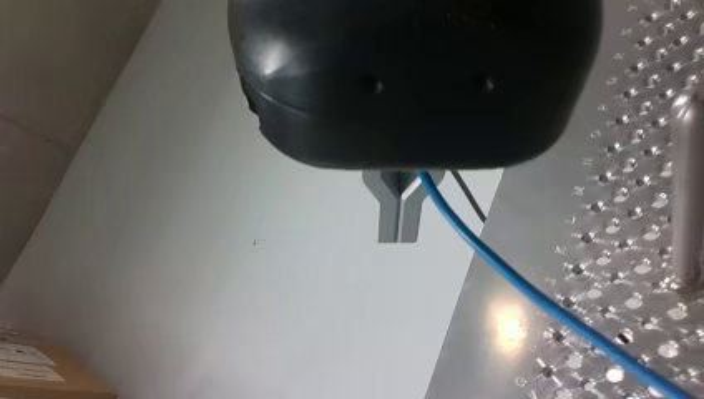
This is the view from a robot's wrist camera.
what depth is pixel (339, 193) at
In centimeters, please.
approx. 129.4 cm
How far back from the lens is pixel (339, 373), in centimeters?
approx. 109.1 cm
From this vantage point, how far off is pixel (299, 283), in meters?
approx. 1.238 m
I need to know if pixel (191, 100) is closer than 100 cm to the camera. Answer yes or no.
no
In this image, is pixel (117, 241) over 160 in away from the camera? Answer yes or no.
no
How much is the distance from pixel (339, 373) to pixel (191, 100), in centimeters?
approx. 120.2 cm
